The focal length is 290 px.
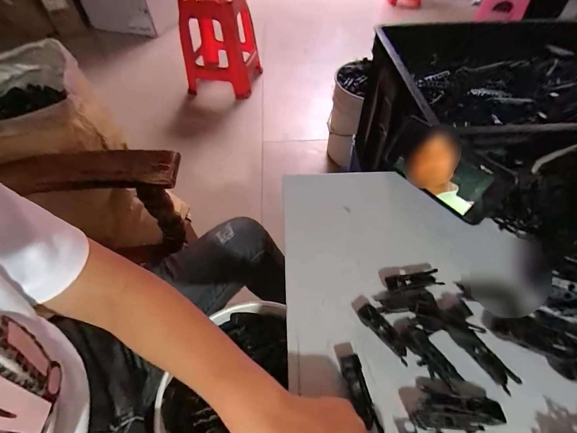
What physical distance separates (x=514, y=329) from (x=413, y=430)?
14.9cm

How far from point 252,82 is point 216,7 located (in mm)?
549

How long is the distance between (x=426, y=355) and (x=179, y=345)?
24.2 cm

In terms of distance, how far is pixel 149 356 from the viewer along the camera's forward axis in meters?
0.28

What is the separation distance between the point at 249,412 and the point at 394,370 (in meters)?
0.15

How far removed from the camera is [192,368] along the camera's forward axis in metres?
0.25

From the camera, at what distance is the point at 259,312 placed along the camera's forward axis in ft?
1.82

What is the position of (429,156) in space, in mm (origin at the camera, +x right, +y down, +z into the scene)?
(199, -85, 404)

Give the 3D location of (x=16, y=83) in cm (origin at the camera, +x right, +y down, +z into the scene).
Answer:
(-64.8, -31.7, 68.2)

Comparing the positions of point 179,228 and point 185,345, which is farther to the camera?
point 179,228

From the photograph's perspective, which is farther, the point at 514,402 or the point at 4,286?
the point at 514,402

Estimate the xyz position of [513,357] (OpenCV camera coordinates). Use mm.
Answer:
(222, 139, 283)

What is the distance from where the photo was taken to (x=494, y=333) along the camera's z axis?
0.970 feet

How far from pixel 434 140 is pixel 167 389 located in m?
0.56

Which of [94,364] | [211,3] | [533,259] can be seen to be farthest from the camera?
[211,3]

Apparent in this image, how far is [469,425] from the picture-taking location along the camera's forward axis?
246mm

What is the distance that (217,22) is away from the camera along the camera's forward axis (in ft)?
4.99

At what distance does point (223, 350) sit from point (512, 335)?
0.29m

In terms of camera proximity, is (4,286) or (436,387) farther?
(436,387)

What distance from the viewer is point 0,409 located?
189mm

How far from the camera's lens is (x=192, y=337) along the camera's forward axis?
10.45 inches

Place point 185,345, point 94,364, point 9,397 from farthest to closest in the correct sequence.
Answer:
point 94,364 → point 185,345 → point 9,397

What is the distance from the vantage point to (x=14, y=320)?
204 millimetres
